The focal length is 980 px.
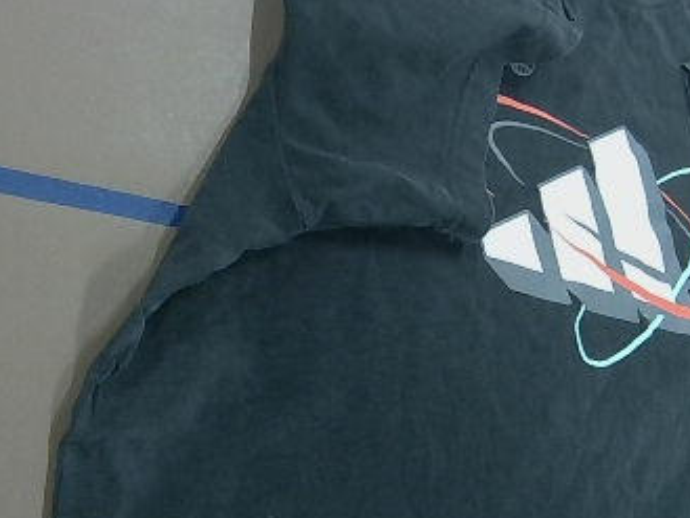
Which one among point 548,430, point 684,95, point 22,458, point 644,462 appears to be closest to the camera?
point 22,458

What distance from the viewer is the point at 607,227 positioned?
1.754ft

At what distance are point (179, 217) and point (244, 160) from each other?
0.120 ft

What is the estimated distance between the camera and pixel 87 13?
394 millimetres

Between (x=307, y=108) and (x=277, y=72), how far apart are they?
20 millimetres

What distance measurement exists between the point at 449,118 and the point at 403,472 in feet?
0.57

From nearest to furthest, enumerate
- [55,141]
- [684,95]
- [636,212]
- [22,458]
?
1. [22,458]
2. [55,141]
3. [636,212]
4. [684,95]

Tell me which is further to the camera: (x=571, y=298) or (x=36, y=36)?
(x=571, y=298)

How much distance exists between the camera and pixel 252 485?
0.39 meters

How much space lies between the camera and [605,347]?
0.52 m

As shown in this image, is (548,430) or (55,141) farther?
(548,430)

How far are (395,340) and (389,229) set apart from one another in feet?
0.17

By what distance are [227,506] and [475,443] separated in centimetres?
12.9

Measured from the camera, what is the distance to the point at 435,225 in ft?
1.50

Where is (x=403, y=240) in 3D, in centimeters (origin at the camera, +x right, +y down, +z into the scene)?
(2.7, -0.9, 45.6)

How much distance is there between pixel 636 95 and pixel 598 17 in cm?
5.0

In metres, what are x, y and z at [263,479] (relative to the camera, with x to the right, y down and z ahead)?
(-0.033, 0.089, 0.395)

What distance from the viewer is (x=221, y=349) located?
39.6 cm

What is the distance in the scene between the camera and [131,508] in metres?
0.36

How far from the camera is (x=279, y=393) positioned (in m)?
0.41

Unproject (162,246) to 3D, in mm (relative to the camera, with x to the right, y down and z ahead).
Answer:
(-74, -5, 394)

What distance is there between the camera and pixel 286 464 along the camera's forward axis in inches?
15.81
